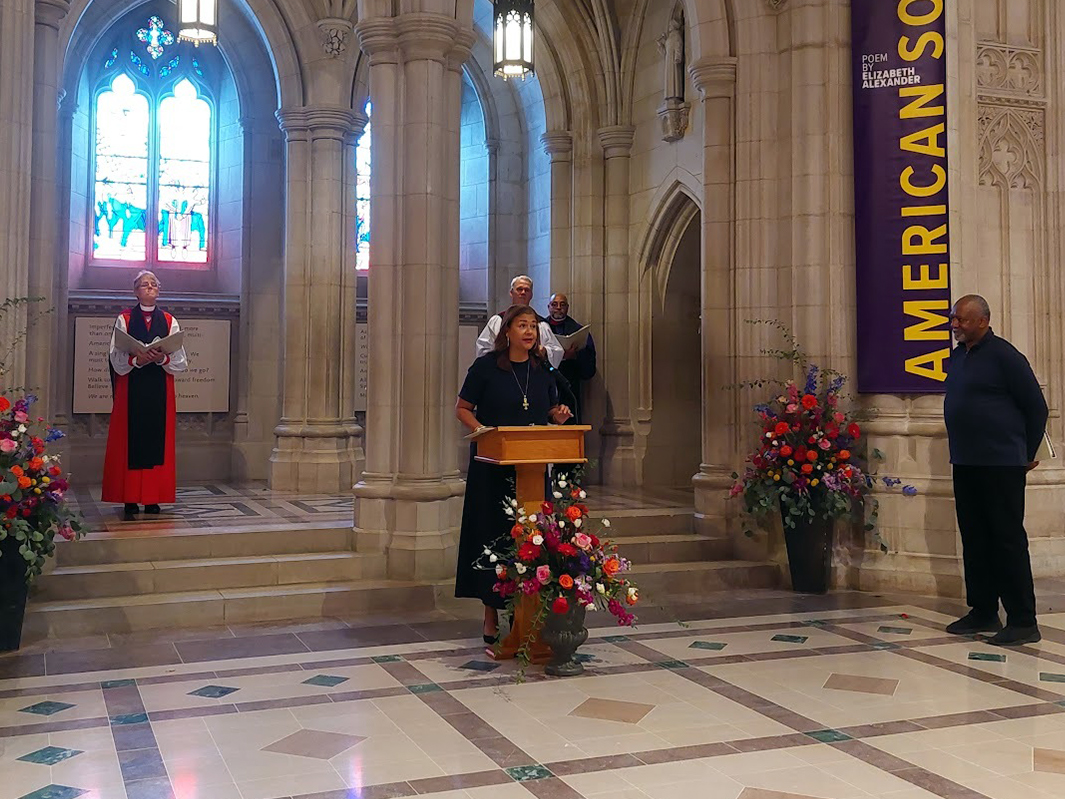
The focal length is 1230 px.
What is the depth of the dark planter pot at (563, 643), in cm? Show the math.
Endpoints: (570, 604), (572, 676)
Actual size ~ 31.3 cm
Apparent size = sqrt((572 - 570)**2 + (676 - 604)**2) = 72 px
Depth = focal length * actual size / apparent size = 1230 * 31.3 / 72 = 534.7 cm
